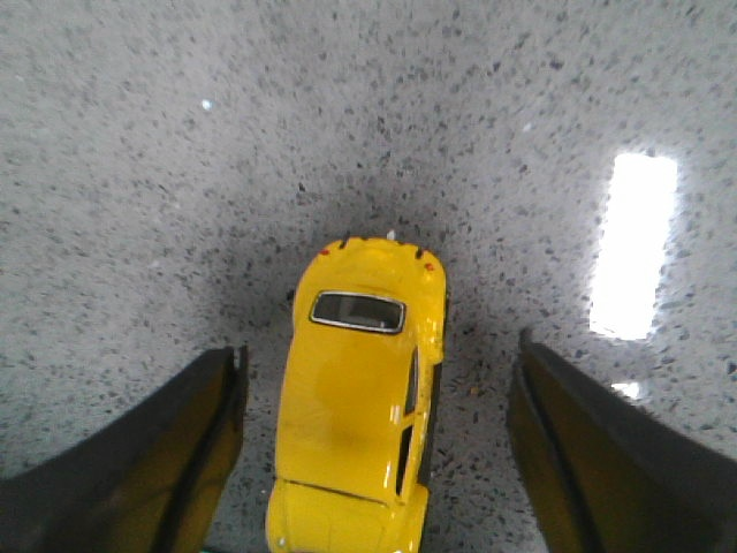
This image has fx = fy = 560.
Comparing the beetle @ <362, 391> with the spot at pixel <496, 24>, the object at greater depth is the spot at pixel <496, 24>.
The segment joining the beetle @ <362, 391> and the spot at pixel <613, 448> has a length of 0.079 meters.
Measured from the camera, the spot at pixel <609, 369> is 0.173 meters away.
In camera coordinates, the spot at pixel <613, 448> has a depth of 0.076 meters.
The camera sees the spot at pixel <187, 375> at a depth of 0.099 meters.
Comparing the spot at pixel <627, 189> with the spot at pixel <103, 408>, the object at greater depth is the spot at pixel <103, 408>.
The camera depth at the spot at pixel <448, 198> is 0.185 meters.
